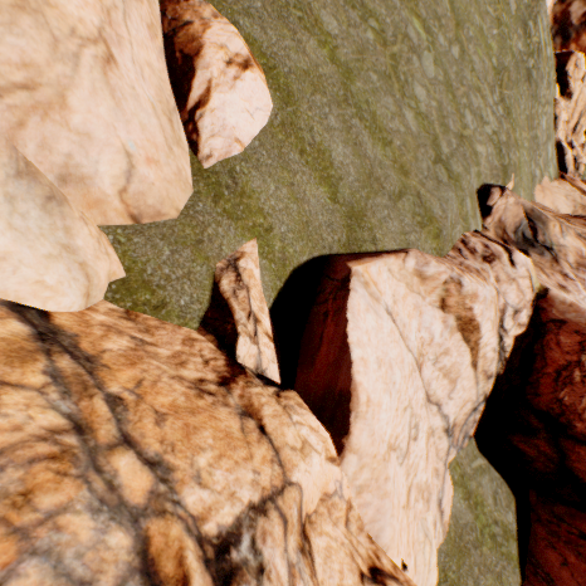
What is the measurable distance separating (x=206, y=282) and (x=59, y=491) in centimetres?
464

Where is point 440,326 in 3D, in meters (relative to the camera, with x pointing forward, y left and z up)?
(11.23, -3.93, -0.95)

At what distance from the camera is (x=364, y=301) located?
8218mm

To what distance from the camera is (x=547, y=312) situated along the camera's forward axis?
14.1 metres

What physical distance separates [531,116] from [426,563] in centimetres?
2445

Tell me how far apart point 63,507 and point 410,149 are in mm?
13320

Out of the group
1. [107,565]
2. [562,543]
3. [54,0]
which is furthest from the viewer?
[562,543]

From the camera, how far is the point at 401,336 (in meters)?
9.39

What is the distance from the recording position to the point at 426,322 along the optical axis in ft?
35.2

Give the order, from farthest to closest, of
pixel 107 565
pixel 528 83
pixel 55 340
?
pixel 528 83 → pixel 55 340 → pixel 107 565

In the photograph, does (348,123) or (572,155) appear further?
(572,155)

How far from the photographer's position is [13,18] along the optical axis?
5.07 m

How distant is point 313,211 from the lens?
374 inches

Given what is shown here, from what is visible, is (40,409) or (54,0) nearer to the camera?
(40,409)

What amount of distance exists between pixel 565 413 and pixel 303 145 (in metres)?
11.5

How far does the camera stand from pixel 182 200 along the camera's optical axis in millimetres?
7089

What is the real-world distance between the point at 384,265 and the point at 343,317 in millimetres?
2521

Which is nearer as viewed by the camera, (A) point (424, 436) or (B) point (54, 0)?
(B) point (54, 0)

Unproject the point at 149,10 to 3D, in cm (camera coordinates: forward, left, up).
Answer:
(819, 289, 554)

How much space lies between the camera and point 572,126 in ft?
131

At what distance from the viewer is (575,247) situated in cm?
1828

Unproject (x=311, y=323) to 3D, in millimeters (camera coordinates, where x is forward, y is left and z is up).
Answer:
(8407, -342, -668)

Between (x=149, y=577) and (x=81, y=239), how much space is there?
4.34 metres
